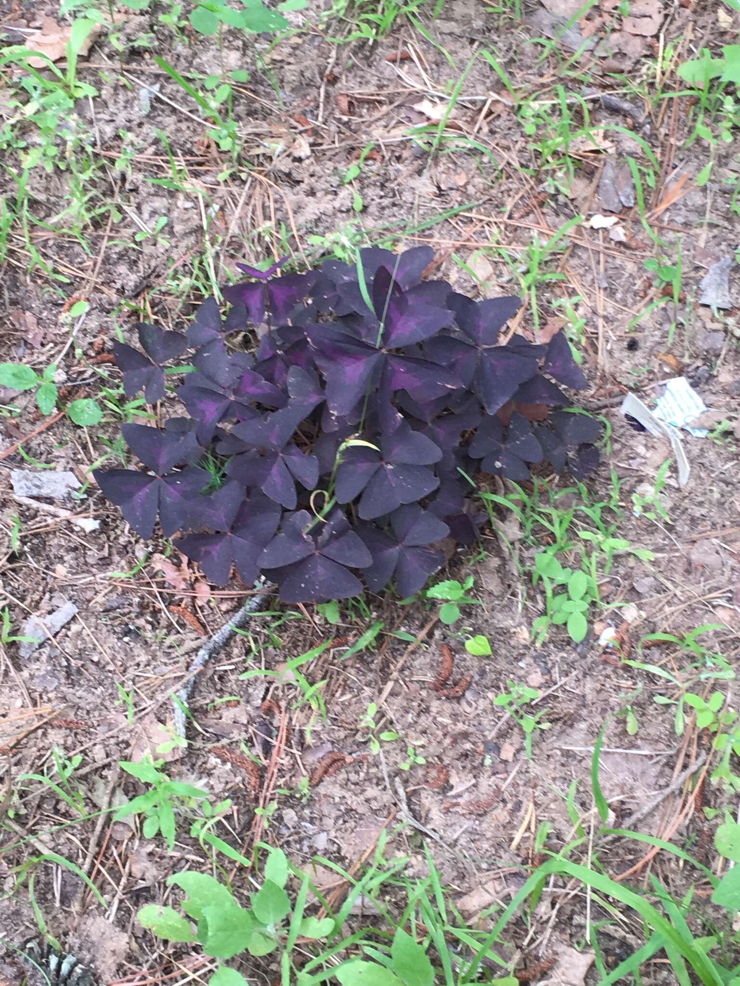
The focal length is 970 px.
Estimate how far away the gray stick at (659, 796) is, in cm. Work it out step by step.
Endpoints: (623, 829), (708, 756)
True size: about 6.7 cm
Size in the image = sqrt((708 - 623)^2 + (829 - 756)^2) = 112 px
Distance from the camera = focal length * true size / size in the image = 970 * 6.7 / 112 = 58.0 cm
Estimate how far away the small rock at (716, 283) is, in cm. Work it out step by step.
Endpoints: (725, 257), (721, 309)
True size: about 3.9 cm
Size in the image = sqrt((725 - 721)^2 + (309 - 257)^2) = 52 px
Distance from the camera = focal length * true size / size in the image = 970 * 3.9 / 52 = 72.8 cm
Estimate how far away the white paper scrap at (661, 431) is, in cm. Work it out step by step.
Endpoints: (626, 394), (690, 472)
True size: about 7.1 cm
Size in the image = sqrt((690 - 626)^2 + (472 - 394)^2) = 101 px
Distance from the camera = focal length * true size / size in the image = 970 * 7.1 / 101 = 68.2 cm
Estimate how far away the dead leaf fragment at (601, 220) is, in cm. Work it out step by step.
Endpoints: (588, 221), (618, 221)
True size: about 2.4 cm
Size in the image = 618 - 588 = 30 px
Distance from the camera = focal length * true size / size in the image = 970 * 2.4 / 30 = 77.6 cm
